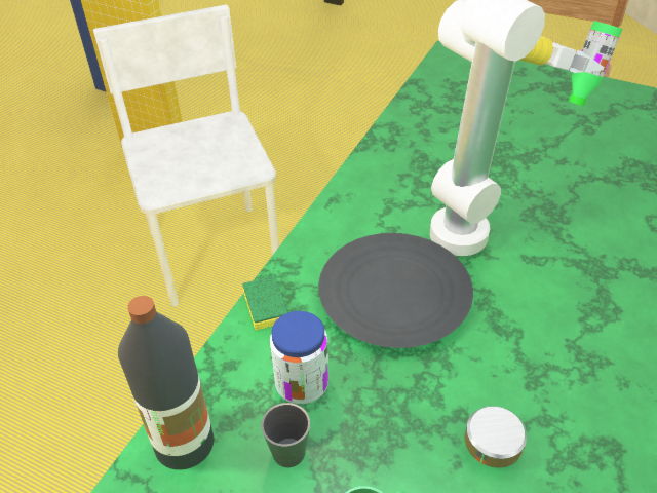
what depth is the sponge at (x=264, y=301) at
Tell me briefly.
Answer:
Looks like 3.9 feet.
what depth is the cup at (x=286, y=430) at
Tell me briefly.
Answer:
Looks like 3.3 feet.
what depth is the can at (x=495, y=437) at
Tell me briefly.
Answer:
Looks like 3.2 feet.
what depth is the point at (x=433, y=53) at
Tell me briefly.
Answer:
Looks like 6.0 feet.
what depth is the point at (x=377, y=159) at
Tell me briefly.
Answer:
Looks like 4.9 feet.
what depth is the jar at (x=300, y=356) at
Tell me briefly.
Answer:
Looks like 3.2 feet.
